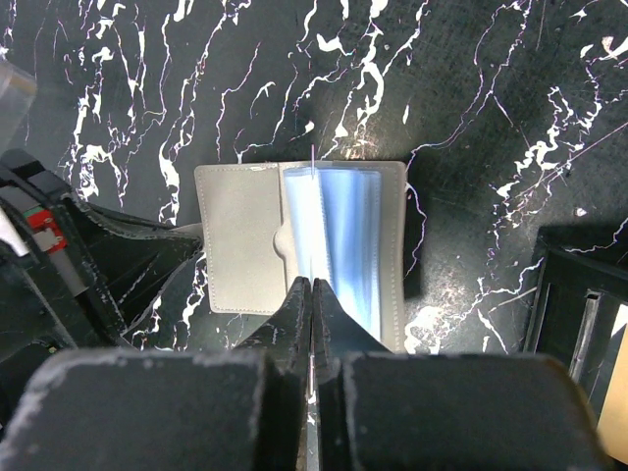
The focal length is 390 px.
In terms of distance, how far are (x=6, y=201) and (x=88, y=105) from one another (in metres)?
0.19

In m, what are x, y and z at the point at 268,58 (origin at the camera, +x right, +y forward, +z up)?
(-0.031, 0.239, 0.113)

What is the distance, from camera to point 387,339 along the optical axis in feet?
0.80

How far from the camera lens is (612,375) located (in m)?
0.19

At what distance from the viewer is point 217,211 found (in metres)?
0.28

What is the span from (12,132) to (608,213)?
469 millimetres

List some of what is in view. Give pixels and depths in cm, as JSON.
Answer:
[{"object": "black tray", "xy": [564, 294], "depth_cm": 16.7}]

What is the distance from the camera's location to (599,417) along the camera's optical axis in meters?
0.19

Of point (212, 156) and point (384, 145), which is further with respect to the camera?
point (212, 156)

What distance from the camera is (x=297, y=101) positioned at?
0.779ft

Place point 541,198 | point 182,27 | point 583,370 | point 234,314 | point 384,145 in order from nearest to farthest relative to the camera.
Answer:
point 583,370
point 541,198
point 384,145
point 182,27
point 234,314

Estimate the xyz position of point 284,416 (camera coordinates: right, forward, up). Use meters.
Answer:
(-0.004, 0.051, -0.023)

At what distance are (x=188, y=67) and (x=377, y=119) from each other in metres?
0.14

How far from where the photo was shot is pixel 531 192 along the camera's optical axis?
198 millimetres

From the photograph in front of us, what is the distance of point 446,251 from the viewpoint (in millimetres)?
222

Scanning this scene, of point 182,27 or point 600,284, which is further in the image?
point 182,27

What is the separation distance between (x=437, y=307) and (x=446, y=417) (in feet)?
0.69

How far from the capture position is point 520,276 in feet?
0.69
